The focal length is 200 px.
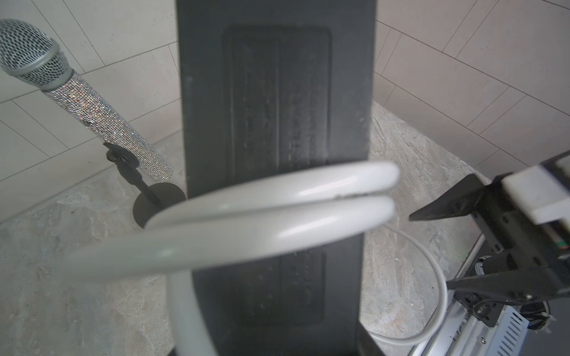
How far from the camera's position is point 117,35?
0.391 m

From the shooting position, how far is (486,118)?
0.545 m

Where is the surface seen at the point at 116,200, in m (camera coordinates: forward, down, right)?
(0.456, 0.030, -0.366)

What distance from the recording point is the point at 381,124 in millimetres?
636

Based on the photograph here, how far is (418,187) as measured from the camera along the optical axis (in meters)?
0.532

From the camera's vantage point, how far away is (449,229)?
1.577 feet

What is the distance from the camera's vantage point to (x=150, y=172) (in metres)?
0.334

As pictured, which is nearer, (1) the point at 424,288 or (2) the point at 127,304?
(2) the point at 127,304

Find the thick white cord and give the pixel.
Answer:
[261, 235]

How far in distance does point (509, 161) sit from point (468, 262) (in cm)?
33.8

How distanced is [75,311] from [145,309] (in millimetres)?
121

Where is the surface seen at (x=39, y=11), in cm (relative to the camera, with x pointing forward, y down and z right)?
(31.8, -26.3, -37.8)

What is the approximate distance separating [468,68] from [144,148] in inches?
30.41

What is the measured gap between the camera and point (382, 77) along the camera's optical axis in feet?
2.215

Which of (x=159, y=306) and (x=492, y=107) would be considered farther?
(x=492, y=107)

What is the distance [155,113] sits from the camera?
0.534 m

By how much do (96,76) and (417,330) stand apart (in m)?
0.795

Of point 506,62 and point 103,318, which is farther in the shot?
point 506,62
